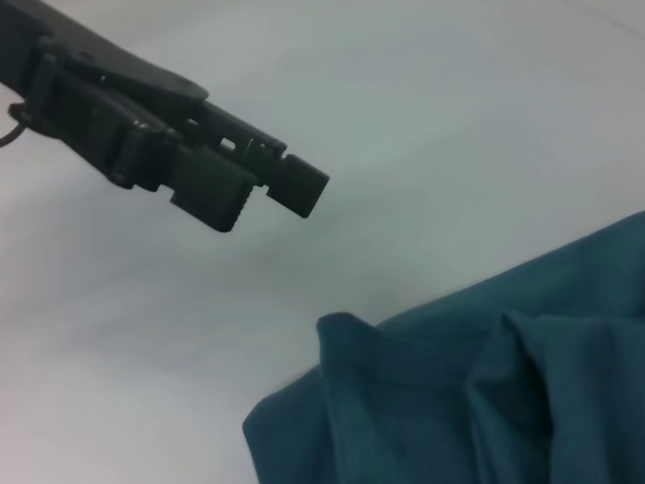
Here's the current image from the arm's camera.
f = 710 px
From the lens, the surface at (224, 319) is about 33.0 cm away.
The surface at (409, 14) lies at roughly 51.3 cm from the camera.
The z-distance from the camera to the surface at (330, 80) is 46.2 cm.
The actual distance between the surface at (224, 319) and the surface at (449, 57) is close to 24.4 cm.
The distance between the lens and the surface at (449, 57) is 46.6 cm.
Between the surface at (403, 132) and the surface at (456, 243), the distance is 9.4 cm.
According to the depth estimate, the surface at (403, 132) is 41.3 cm from the camera.
